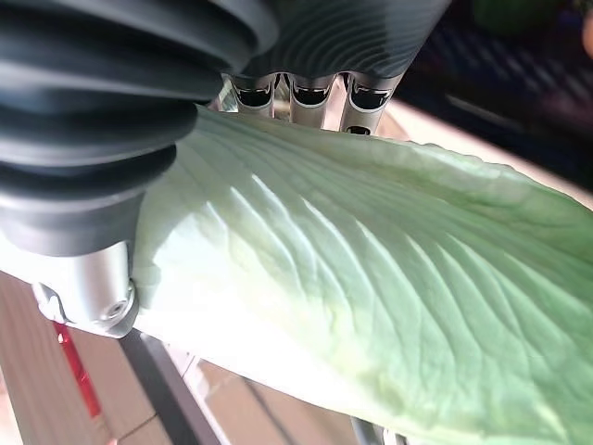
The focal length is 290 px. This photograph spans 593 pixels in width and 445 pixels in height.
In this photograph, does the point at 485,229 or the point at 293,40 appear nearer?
the point at 293,40

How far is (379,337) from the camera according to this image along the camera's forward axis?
0.279ft

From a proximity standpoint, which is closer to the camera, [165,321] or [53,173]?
[53,173]

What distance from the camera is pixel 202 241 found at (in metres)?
0.09

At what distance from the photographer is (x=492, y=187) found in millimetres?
99

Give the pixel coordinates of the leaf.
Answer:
(371,270)

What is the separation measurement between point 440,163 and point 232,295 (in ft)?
0.27

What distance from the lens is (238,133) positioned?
9.7cm

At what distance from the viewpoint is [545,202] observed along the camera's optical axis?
96mm

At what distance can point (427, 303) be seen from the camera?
0.276 ft

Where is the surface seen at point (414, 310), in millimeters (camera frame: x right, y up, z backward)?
(39, -22, -84)

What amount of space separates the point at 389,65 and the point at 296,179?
4.3cm

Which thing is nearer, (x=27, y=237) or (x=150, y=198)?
(x=27, y=237)

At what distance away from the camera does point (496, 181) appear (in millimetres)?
99

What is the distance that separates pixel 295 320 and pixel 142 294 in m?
0.05

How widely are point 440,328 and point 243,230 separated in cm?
6.4

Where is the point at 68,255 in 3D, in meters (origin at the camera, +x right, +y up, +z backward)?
(-0.045, -0.004, -0.062)

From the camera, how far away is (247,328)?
92 millimetres
